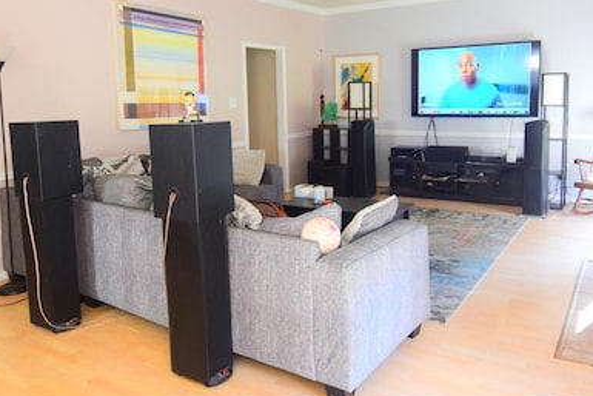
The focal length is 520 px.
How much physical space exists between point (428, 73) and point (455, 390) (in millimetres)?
4879

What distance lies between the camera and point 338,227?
2.50m

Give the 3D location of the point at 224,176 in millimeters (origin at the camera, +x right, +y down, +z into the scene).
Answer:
(-331, -102, 2363)

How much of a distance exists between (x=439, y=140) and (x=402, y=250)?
4556 mm

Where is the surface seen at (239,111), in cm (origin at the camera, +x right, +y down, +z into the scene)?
(-67, -102, 602)

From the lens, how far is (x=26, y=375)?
263cm

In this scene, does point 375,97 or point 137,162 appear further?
point 375,97

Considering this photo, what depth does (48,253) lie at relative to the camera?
118 inches

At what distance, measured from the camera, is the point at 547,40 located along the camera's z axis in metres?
5.88

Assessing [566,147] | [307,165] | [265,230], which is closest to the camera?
[265,230]

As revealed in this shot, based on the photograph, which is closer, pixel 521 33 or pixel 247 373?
pixel 247 373

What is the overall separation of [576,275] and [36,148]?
370 centimetres

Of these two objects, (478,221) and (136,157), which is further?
(478,221)

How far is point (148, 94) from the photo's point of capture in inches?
194

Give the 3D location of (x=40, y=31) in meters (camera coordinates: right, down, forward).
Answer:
(-2.04, -1.33, 4.03)

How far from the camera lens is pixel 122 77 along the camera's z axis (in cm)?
467

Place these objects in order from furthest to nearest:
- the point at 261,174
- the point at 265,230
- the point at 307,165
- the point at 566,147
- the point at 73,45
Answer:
the point at 307,165
the point at 566,147
the point at 261,174
the point at 73,45
the point at 265,230

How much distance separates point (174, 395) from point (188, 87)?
11.7 feet

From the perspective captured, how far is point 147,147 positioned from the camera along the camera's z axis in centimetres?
494

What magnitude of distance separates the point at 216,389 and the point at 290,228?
81 centimetres

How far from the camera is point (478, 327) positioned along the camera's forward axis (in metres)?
3.02

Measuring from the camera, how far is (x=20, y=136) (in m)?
2.91

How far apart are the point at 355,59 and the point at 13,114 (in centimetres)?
461
